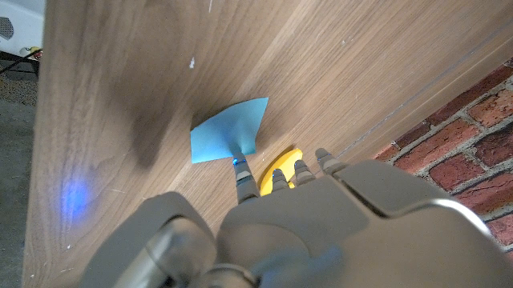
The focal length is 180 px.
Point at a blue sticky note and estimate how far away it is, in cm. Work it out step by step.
Location: (228, 130)
Edges: (190, 140), (260, 125)
Span in pixels = √((260 - 190)² + (140 - 125)²) = 72 px
Real span ≈ 7.6 cm
Depth = focal length × real span / span in pixels = 180 × 7.6 / 72 = 19.0 cm
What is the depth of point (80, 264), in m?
0.274
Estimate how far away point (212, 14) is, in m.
0.105
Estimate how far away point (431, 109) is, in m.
0.474
